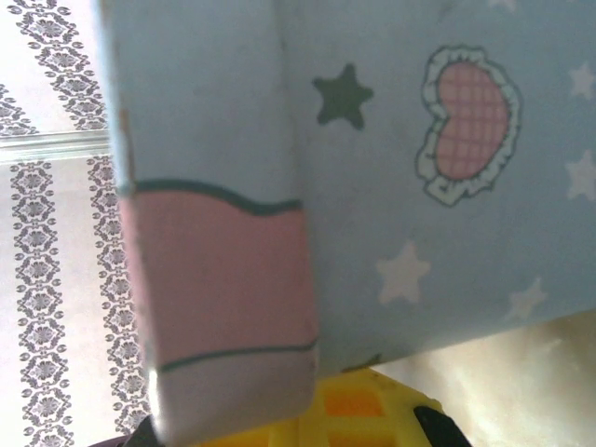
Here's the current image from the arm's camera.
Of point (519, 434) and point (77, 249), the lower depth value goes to point (519, 434).
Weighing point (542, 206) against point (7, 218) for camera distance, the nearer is point (542, 206).
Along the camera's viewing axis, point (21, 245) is 676 millimeters out.
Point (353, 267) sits 63 millimeters from the camera.
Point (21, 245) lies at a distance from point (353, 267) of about 808 millimeters.
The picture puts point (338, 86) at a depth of 59 millimeters.
